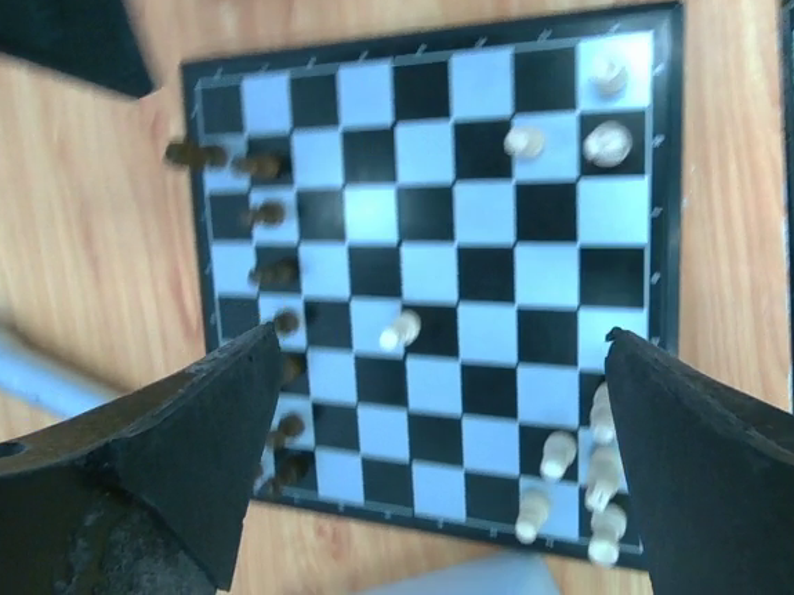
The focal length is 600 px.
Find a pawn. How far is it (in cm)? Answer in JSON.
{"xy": [191, 156], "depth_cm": 33.2}
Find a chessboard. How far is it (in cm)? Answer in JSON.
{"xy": [414, 200], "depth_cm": 31.8}
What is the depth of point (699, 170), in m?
0.284
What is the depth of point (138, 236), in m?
0.409
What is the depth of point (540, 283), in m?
0.301
